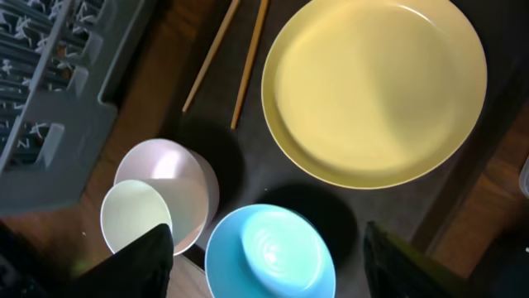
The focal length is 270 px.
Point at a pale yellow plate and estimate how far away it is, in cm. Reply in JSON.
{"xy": [375, 74], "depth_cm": 24.8}
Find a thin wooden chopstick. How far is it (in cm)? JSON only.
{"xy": [249, 64], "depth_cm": 28.8}
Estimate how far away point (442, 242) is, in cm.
23.0
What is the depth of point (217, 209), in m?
0.302
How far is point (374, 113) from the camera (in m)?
0.248
